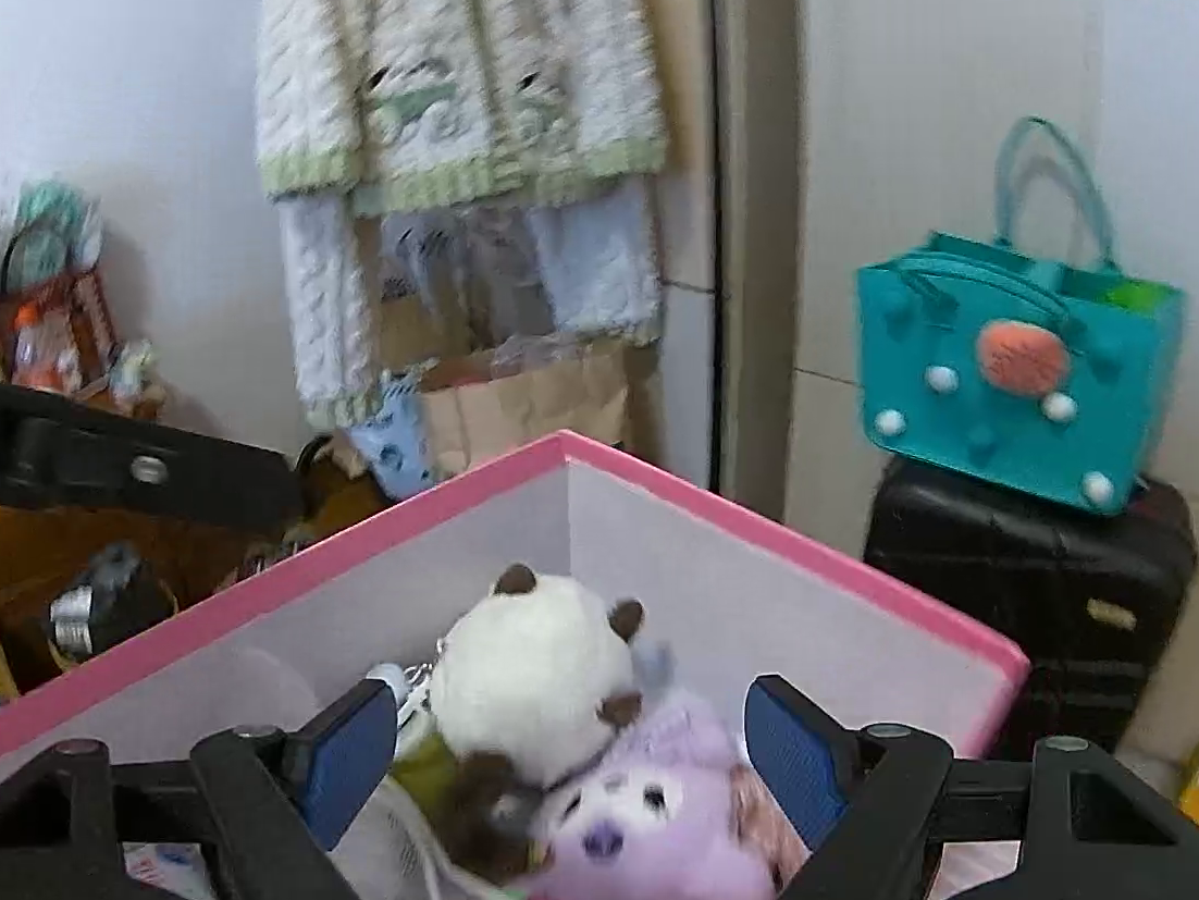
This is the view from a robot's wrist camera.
(1) To slide the teal bag located at 1013,368 toward the centre of the photo, which side of it should you push on, right or left?
Solution: right
(2) In standard image coordinates, is the x value of the teal bag located at 1013,368 less than half the image width?
Solution: no
